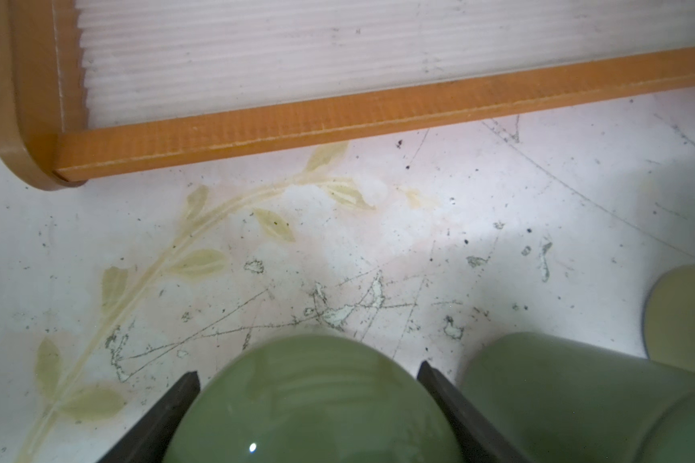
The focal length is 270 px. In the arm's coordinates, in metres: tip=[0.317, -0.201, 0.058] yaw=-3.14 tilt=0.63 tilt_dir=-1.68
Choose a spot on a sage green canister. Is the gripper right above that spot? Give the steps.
Sage green canister: at (597, 411)
Going straight down, the gripper lands at: (302, 352)
Offset right in the picture: about 0.094 m
Offset up in the picture: about -0.006 m
Picture right, in the arm's axes = (cos(yaw), sin(yaw)) = (cos(-3.14), sin(-3.14)) = (-1.000, -0.002)
Picture up, in the arm's axes = (-sin(yaw), cos(yaw)) = (0.002, -1.000)
Move = offset right * picture right + offset up * picture up = 0.094 * (-1.000, -0.002) + (-0.006) * (0.002, -1.000) = (-0.094, 0.006) m
Goal = tip + move = (0.317, -0.201) + (-0.094, 0.006) = (0.223, -0.195) m
Distance to move = sqrt((-0.094)^2 + 0.006^2) = 0.094 m
Lined up (within 0.02 m)? 0.094 >= 0.02, so no
